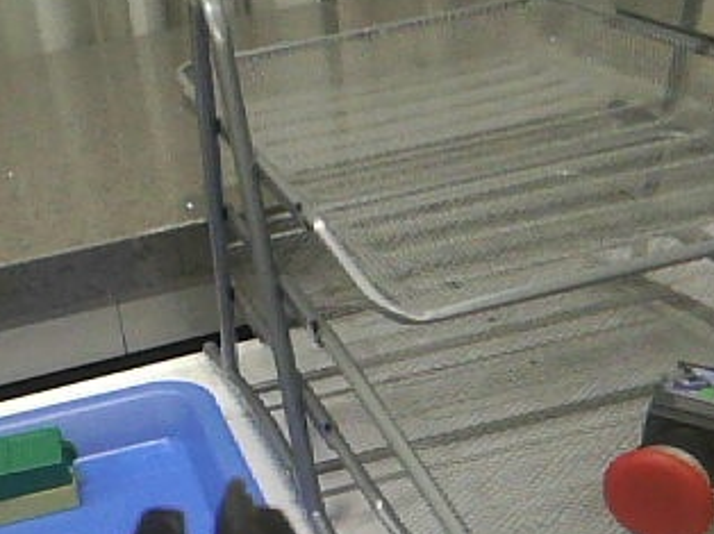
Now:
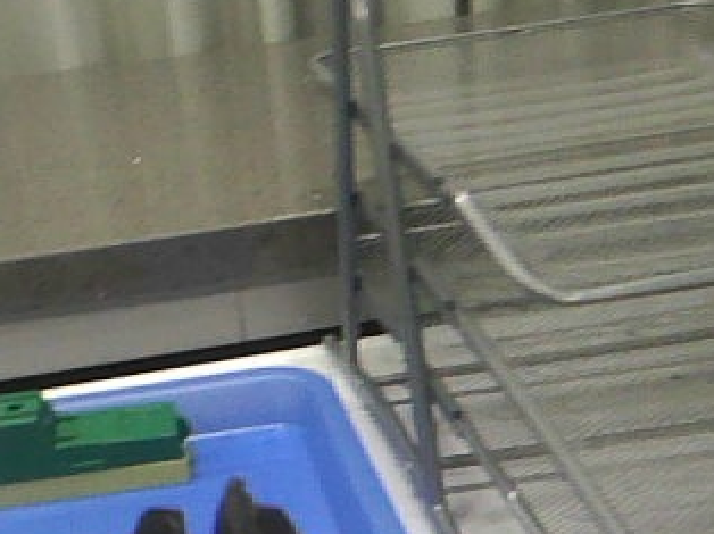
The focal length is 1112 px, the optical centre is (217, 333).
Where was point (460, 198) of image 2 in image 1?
[318, 225]
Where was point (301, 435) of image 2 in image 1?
[184, 448]
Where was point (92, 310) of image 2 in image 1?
out of view
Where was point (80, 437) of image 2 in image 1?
out of view
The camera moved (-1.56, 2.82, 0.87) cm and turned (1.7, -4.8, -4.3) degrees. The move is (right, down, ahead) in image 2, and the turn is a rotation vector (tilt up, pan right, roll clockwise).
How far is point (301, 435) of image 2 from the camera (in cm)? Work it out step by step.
In image 1: (184, 448)
Lens distortion: small
With the camera's turn undone = (184, 448) rotated by (-1.7, 4.8, 4.3) degrees = (267, 482)
Parallax in y = 482 - 435 = 47 px
Pixels from centre = 482 - 333 = 149 px
Depth = (focal length * move down - pixels from centre * move ahead) / parallax = (1112 * 2.82 - 149 * 0.87) / 47 = (3135.84 - 129.63) / 47 = 3006.21 / 47 = 64.0 cm
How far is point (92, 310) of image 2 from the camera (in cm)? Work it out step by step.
In image 1: out of view, so can't triangulate
Estimated depth ~ 72.2 cm
